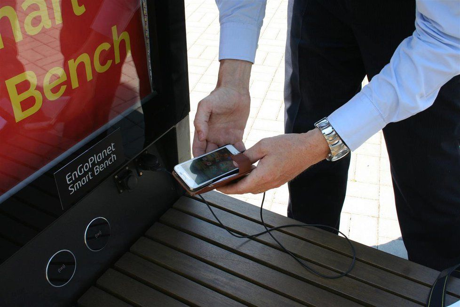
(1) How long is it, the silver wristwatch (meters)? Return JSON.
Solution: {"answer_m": 0.08}
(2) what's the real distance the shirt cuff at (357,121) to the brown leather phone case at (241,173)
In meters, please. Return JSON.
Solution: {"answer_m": 0.22}
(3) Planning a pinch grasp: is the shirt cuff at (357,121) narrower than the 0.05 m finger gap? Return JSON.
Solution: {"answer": false}
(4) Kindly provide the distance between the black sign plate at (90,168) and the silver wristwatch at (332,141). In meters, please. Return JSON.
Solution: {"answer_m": 0.42}
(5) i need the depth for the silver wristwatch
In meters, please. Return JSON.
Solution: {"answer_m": 1.22}
